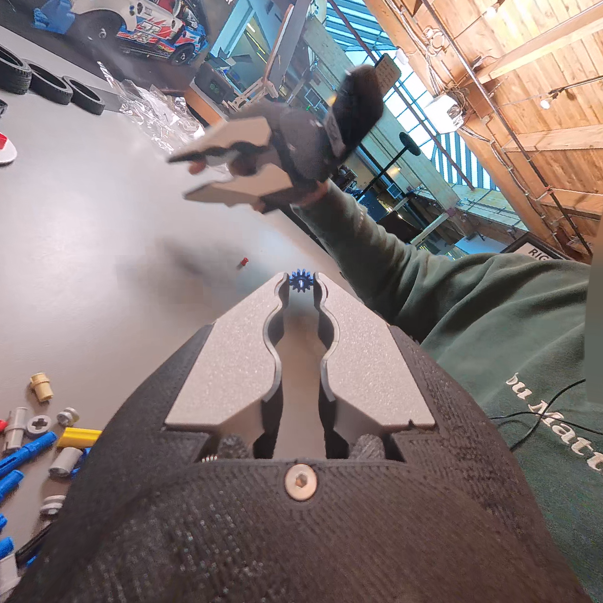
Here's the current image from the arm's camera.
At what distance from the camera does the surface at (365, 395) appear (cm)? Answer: Its depth is about 7.1 cm.
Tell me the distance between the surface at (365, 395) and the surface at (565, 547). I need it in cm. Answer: The distance is about 24.6 cm.
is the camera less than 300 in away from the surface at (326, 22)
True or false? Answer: true
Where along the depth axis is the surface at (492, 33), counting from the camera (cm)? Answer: Estimated at 337.2 cm.
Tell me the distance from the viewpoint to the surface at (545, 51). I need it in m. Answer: Maybe 2.800 m.
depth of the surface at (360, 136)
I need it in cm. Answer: Somewhere near 24.2 cm.
